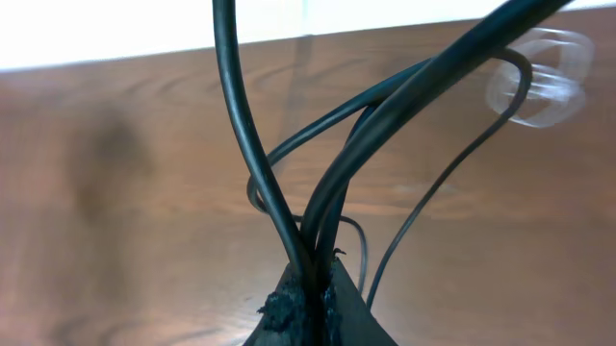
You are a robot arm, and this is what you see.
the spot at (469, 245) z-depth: 44.5cm.
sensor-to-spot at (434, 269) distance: 44.5cm.
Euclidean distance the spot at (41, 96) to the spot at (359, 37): 72.9cm.
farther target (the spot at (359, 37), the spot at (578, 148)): The spot at (359, 37).
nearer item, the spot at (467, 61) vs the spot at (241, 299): The spot at (467, 61).
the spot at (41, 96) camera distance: 71.7cm.
